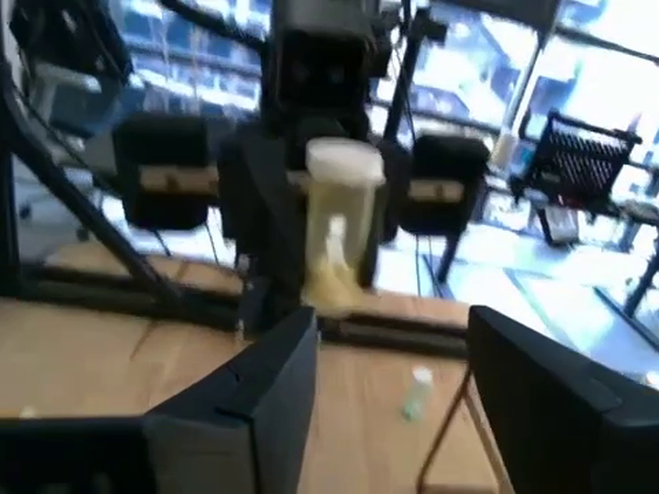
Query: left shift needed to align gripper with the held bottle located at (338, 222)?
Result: Yes
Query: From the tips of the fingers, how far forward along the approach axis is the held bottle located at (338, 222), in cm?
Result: About 4.4 cm
